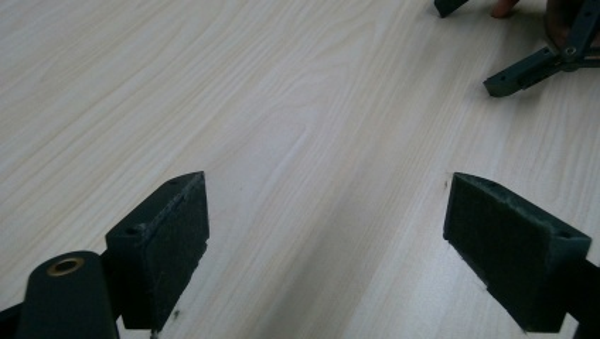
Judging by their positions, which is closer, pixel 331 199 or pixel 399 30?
pixel 331 199

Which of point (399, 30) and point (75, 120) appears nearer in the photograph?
point (75, 120)

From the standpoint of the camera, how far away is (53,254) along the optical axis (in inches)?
6.78

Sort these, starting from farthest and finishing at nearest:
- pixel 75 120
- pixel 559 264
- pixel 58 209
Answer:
pixel 75 120 → pixel 58 209 → pixel 559 264

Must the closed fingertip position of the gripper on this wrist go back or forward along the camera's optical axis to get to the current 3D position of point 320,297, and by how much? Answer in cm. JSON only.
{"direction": "forward", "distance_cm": 5.1}

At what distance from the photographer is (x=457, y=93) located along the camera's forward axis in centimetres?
23.1

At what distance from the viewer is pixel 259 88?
0.230 meters

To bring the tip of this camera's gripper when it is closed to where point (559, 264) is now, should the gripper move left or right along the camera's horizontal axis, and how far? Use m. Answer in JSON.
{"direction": "right", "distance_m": 0.045}

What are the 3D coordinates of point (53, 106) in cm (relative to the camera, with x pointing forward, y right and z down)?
(21.9, -17.8, -4.5)

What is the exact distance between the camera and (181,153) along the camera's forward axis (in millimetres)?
203

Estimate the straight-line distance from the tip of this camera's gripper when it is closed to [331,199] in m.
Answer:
0.078

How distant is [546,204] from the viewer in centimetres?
19.2

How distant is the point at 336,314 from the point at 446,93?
17.6cm

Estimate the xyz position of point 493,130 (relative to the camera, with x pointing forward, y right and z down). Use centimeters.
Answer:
(21.7, 13.7, -2.8)

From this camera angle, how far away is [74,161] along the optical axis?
19.9cm

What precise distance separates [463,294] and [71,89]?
0.295 meters

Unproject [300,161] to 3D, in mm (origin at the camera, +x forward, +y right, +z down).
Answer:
(202, 0, -5)

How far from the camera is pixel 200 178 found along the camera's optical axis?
93 millimetres

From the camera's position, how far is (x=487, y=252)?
0.261 ft

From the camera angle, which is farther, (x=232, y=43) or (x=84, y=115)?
(x=232, y=43)

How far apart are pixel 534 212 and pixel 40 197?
0.802 feet

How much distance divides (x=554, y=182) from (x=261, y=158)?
19.2 cm

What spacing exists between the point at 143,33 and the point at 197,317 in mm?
228

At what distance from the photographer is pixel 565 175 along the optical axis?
7.92 inches

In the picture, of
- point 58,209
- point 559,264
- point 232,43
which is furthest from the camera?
point 232,43

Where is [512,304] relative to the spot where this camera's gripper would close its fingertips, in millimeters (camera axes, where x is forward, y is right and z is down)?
(-42, 41, 24)

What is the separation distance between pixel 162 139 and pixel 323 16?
0.568 ft
